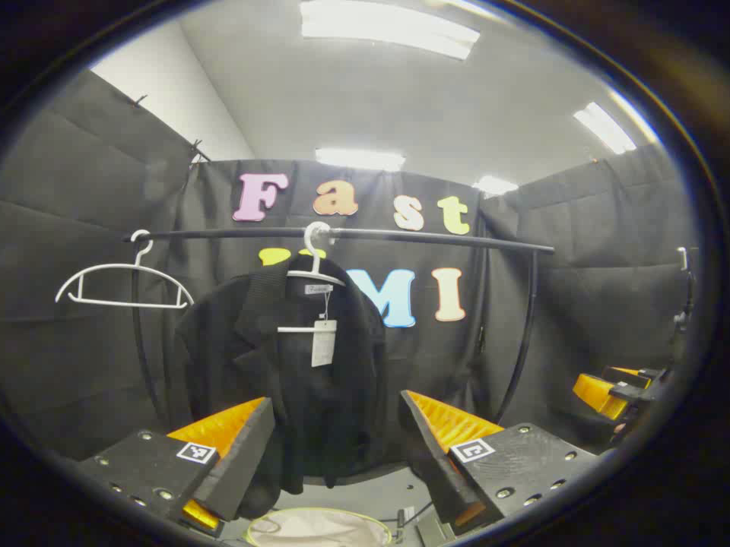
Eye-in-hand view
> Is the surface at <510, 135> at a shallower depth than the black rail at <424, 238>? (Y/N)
N
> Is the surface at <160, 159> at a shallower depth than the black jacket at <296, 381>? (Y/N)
N
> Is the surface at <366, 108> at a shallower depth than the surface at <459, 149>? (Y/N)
Y
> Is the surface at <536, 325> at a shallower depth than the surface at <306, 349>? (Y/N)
N
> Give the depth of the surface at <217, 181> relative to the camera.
around 1.051 m
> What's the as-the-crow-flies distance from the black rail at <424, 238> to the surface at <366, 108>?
around 2.304 m
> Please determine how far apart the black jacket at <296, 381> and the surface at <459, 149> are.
around 2.963 m
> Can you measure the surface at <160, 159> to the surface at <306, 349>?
around 1.276 m
